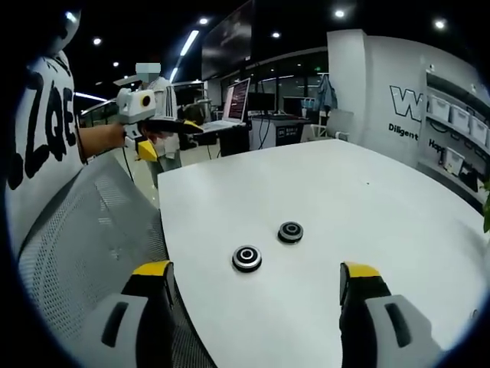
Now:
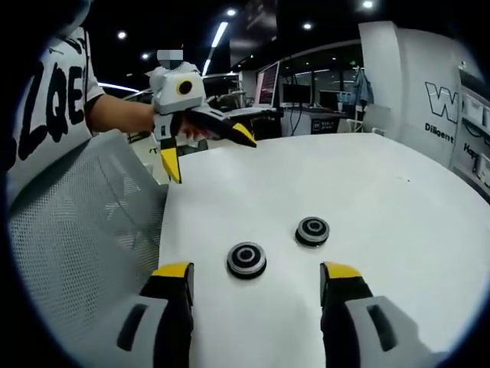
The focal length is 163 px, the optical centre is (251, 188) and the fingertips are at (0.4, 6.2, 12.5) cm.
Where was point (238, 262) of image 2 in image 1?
[242, 259]
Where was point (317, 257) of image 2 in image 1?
[296, 251]
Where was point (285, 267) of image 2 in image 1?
[274, 262]
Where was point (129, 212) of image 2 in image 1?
[126, 231]
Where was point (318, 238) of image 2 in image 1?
[295, 237]
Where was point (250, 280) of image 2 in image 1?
[250, 273]
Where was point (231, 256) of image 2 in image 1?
[236, 256]
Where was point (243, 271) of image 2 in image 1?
[246, 266]
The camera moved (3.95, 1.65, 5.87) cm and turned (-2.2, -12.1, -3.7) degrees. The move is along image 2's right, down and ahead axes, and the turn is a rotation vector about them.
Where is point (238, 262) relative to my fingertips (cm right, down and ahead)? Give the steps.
Match in image 1: (242, 259)
Lens distortion: small
With the camera's turn undone = (242, 259) rotated by (2.2, 12.1, 3.7) degrees = (272, 253)
Shift in x = 272 - 238 = 34 px
Pixels from centre = 272 - 251 = 21 px
Depth = (focal length * move right - pixels from centre * move ahead) / shift = (163 * 3.95 - 21 * 5.87) / 34 = (643.85 - 123.27) / 34 = 520.58 / 34 = 15.3 cm
Right of the camera ≈ -1.3 cm
Down from the camera ≈ 7.5 cm
From the fingertips = (right, down, depth) - fingertips = (-1.3, 7.5, 15.3) - (0.4, 6.2, 12.5) = (-1.7, 1.3, 2.8) cm
Between the fingers? no
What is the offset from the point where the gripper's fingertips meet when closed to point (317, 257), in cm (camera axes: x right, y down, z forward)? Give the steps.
Match in image 1: (296, 251)
Lens distortion: too large to triangulate
Depth by eye ≈ 17.4 cm
Right of the camera ≈ 8.0 cm
Down from the camera ≈ 8.3 cm
From the fingertips = (right, down, depth) - fingertips = (8.0, 8.3, 17.4) - (0.4, 6.2, 12.5) = (7.6, 2.1, 4.9) cm
Between the fingers? no
